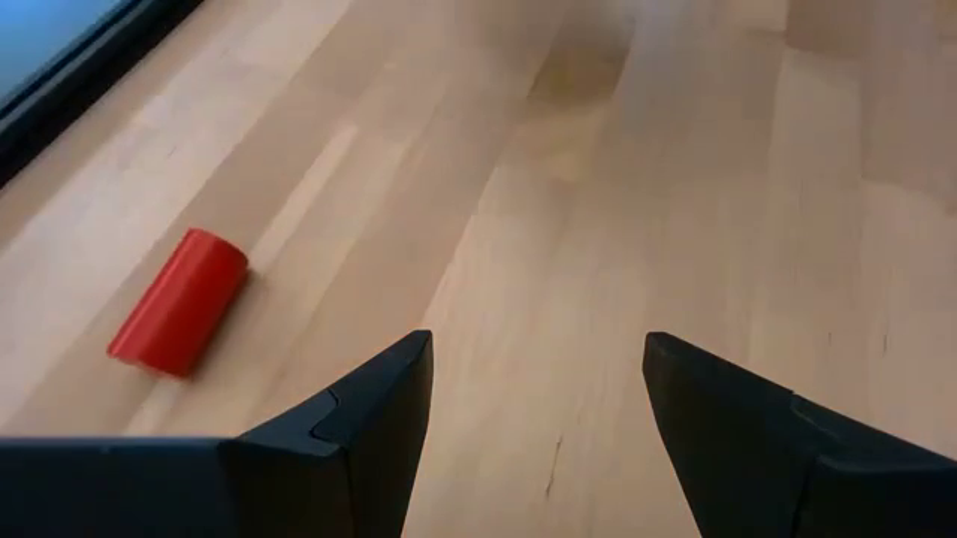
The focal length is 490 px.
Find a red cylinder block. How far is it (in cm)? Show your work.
Location: (165, 335)
Opposite edges: (145, 365), (227, 242)
Size in the image = sqrt((227 - 145)^2 + (365 - 242)^2) = 148 px
Physical size: about 5.8 cm
Distance = focal length * physical size / size in the image = 490 * 5.8 / 148 = 19.2 cm
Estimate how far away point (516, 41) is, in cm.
30.9
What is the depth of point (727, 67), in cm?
29.7
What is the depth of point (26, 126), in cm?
25.5
